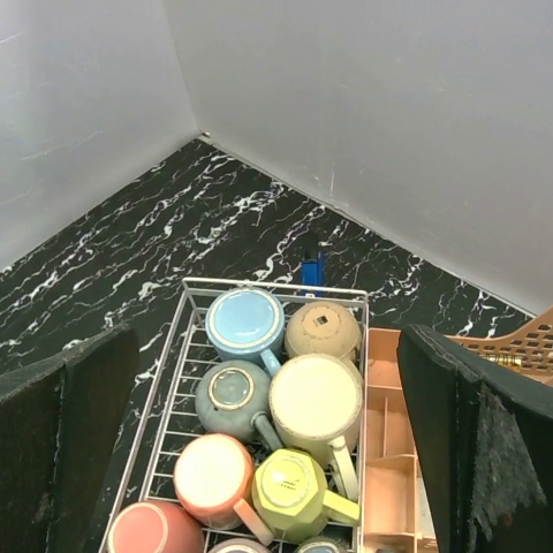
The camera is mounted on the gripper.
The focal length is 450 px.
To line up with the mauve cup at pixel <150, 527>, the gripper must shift left.
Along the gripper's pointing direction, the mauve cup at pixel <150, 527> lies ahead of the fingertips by 1.2 cm.
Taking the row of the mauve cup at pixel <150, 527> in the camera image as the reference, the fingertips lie above it.
